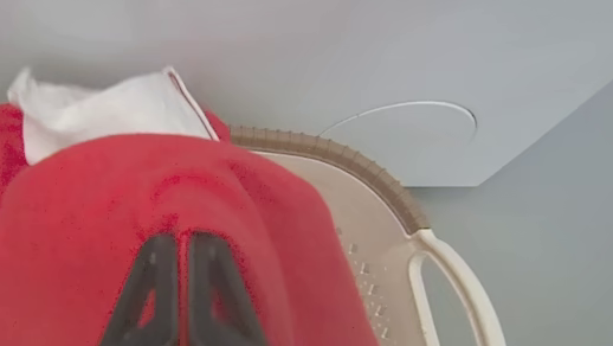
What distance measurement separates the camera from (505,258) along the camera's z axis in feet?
1.681

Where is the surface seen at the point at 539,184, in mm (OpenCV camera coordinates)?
(202, 11, 564)

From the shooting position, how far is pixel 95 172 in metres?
0.124

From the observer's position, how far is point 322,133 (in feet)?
1.262

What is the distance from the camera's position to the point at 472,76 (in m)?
0.361

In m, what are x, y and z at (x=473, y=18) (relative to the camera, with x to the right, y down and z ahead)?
(0.080, -0.076, 0.314)

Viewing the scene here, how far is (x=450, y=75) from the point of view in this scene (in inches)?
13.93

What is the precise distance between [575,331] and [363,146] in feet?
0.798

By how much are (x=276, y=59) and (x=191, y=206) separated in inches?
8.35

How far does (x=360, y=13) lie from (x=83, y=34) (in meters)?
0.132

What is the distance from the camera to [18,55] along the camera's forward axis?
27.0 cm

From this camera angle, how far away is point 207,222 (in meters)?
0.107

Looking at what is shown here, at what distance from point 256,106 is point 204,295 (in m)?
0.262

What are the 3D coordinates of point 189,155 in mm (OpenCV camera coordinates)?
(-25, -4, 123)

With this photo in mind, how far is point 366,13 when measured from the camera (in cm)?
29.5

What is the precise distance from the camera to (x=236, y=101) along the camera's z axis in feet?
1.100
